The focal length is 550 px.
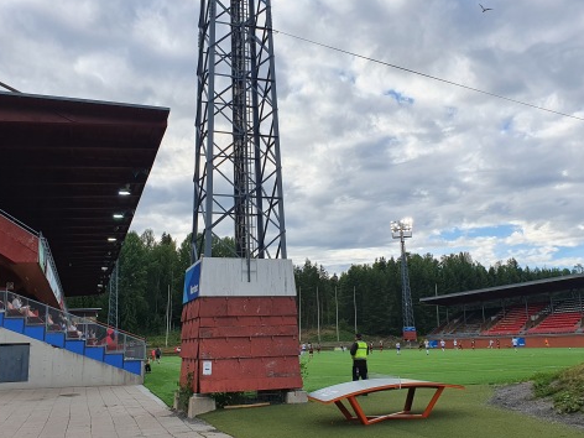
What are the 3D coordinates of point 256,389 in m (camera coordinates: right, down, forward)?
(-0.87, 4.17, 13.38)

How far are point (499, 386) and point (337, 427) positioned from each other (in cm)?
710

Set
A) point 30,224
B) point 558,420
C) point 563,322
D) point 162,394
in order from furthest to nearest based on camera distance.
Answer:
point 563,322 > point 30,224 > point 162,394 > point 558,420

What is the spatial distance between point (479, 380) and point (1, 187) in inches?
1009

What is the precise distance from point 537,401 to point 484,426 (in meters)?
2.48

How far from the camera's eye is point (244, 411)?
42.2 feet

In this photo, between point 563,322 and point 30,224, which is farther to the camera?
point 563,322

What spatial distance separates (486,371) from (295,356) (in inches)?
517

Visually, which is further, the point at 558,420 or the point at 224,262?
the point at 224,262

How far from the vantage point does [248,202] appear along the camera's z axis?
1634 cm

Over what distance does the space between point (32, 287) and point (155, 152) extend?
1598 cm

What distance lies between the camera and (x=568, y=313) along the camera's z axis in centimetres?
6502

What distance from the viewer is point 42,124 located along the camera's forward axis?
68.9 ft

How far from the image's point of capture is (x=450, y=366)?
28259 millimetres

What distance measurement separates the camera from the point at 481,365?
28.4 m

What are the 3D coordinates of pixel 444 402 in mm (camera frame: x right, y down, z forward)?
(3537, 4257, 12694)

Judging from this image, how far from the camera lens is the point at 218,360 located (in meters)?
13.2

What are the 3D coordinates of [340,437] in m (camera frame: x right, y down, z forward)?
(0.81, 3.63, 9.09)

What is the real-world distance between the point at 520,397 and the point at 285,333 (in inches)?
222

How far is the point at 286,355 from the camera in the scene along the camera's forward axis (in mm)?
13860

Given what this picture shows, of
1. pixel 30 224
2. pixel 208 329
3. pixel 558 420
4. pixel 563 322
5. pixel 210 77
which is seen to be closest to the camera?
pixel 558 420

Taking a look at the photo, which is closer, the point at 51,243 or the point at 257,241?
the point at 257,241

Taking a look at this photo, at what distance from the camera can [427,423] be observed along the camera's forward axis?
9.96 meters
